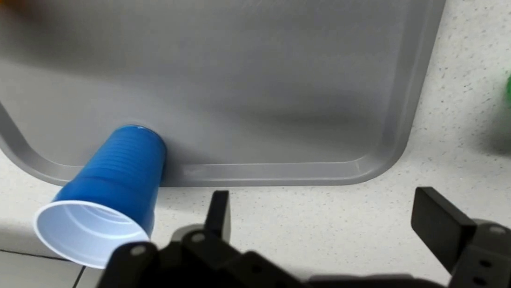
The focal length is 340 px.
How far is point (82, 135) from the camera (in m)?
0.359
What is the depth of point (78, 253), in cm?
30.6
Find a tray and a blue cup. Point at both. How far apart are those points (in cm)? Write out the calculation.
Tray: at (272, 84), depth ≈ 30.7 cm
Blue cup: at (96, 218), depth ≈ 31.8 cm
Offset in the image plane ≈ 20.5 cm
Depth offset = 31.8 − 30.7 = 1.1 cm
Distance = √(offset in the image plane² + depth offset²) = √(20.5² + 1.1²) = 20.5 cm
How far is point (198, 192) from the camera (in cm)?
41.2
